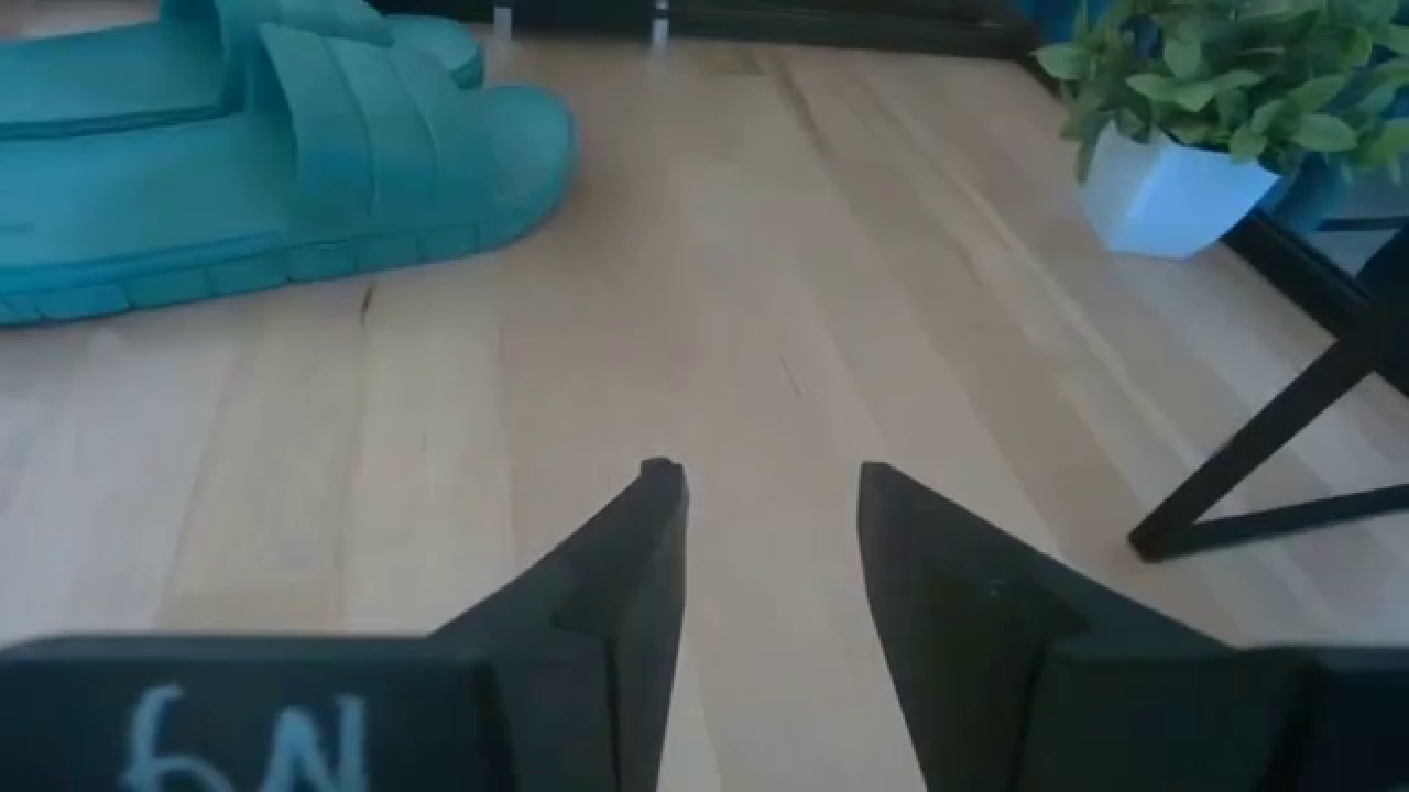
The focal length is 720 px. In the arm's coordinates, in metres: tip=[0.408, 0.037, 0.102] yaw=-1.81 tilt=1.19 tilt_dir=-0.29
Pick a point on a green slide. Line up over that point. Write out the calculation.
Green slide: at (144, 75)
Where the gripper would land: (683, 781)
Offset right in the picture ~ -0.257 m
Offset up in the picture ~ 0.264 m
Picture right, in the arm's axes = (cos(yaw), sin(yaw)) = (cos(-1.81), sin(-1.81)) = (-0.237, -0.972)
Picture up, in the arm's axes = (-sin(yaw), cos(yaw)) = (0.972, -0.237)
Move = offset right * picture right + offset up * picture up = -0.257 * (-0.237, -0.972) + 0.264 * (0.972, -0.237) = (0.318, 0.187) m
Target = tip + move = (0.408, 0.037) + (0.318, 0.187) = (0.726, 0.224) m
Distance to move = sqrt(0.318**2 + 0.187**2) = 0.369 m
Already lined up (within 0.02 m)? 0.369 >= 0.02, so no
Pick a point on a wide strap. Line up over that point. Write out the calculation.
Wide strap: at (368, 106)
Where the gripper would land: (683, 781)
Offset right in the picture ~ -0.137 m
Offset up in the picture ~ 0.213 m
Picture right, in the arm's axes = (cos(yaw), sin(yaw)) = (cos(-1.81), sin(-1.81)) = (-0.237, -0.972)
Picture up, in the arm's axes = (-sin(yaw), cos(yaw)) = (0.972, -0.237)
Move = offset right * picture right + offset up * picture up = -0.137 * (-0.237, -0.972) + 0.213 * (0.972, -0.237) = (0.240, 0.083) m
Target = tip + move = (0.408, 0.037) + (0.240, 0.083) = (0.648, 0.120) m
Distance to move = sqrt(0.240**2 + 0.083**2) = 0.254 m
Already lined up (within 0.02 m)? 0.254 >= 0.02, so no
